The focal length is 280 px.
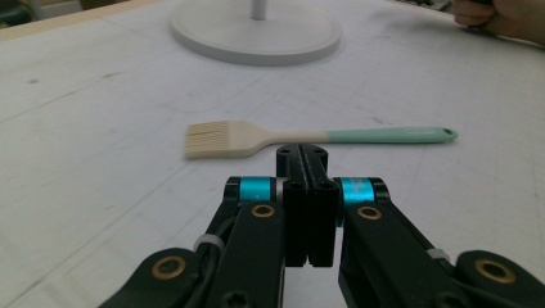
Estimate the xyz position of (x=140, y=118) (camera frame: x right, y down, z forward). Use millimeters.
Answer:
(-96, -26, 203)

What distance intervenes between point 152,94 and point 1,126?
97mm

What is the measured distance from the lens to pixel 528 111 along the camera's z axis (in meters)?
0.263

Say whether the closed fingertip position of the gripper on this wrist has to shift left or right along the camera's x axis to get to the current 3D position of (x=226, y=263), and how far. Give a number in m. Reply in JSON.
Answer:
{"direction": "left", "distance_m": 0.018}

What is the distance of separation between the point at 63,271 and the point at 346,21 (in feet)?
1.389

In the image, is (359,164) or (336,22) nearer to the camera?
(359,164)

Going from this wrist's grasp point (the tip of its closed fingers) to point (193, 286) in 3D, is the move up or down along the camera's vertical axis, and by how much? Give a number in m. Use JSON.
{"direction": "down", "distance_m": 0.018}

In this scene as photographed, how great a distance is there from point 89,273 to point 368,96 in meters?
0.238

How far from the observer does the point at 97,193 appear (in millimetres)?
153

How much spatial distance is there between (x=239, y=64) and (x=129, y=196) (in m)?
0.173

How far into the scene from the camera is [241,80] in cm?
25.5

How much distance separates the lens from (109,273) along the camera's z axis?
0.123 meters

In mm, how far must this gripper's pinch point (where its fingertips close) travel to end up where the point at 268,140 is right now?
82

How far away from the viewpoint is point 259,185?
0.256ft

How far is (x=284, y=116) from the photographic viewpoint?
0.221m

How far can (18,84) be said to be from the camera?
220mm

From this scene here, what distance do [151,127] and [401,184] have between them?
6.86 inches

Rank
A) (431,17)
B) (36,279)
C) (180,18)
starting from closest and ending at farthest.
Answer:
(36,279)
(180,18)
(431,17)

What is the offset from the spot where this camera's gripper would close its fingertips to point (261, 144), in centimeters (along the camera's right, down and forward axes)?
(-1.7, -1.4, 7.6)

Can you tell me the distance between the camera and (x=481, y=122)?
241mm

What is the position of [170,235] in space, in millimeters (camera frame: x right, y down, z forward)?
(-51, 41, 139)

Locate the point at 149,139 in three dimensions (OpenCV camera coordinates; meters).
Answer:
(-0.083, -0.010, 0.188)

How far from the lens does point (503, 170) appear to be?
19.8 centimetres

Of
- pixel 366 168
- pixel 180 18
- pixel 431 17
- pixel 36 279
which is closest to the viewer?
pixel 36 279

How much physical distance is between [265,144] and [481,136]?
17.9 centimetres

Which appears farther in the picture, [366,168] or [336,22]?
[336,22]
